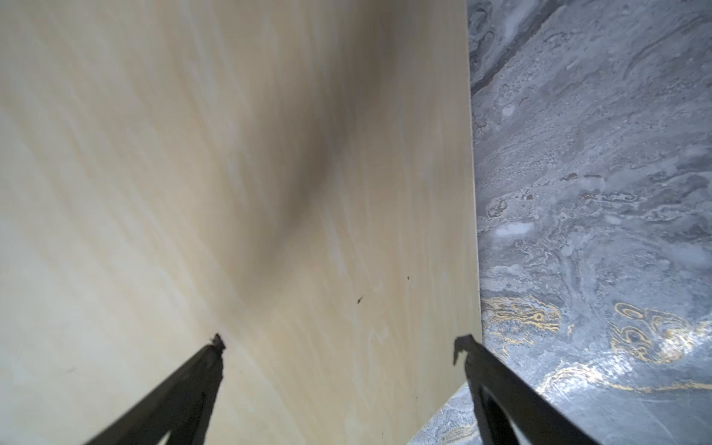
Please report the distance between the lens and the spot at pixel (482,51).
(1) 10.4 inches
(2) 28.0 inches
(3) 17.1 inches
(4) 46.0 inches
1

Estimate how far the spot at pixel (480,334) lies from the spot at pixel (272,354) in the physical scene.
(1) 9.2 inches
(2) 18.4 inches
1

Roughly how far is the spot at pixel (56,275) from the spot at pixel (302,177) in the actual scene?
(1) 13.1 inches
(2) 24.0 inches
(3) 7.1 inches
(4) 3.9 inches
4

